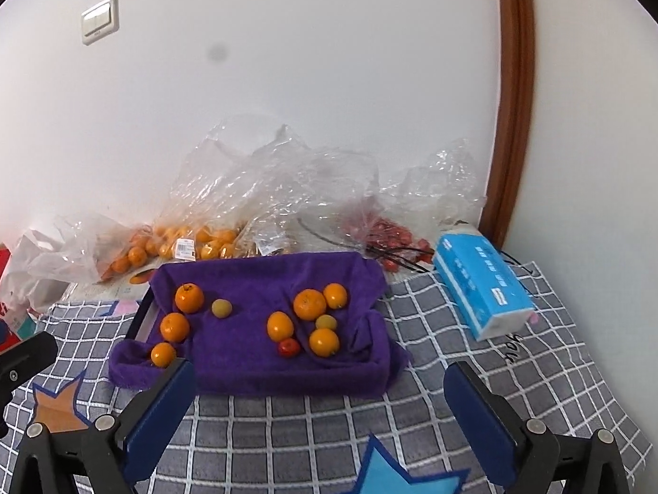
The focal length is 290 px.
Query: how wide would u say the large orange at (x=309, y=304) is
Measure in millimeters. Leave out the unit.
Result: 43
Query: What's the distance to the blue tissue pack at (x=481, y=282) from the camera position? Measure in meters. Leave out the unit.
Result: 0.331
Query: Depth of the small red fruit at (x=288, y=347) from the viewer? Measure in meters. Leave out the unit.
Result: 0.331
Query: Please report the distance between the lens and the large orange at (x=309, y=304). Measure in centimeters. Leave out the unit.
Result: 36.6
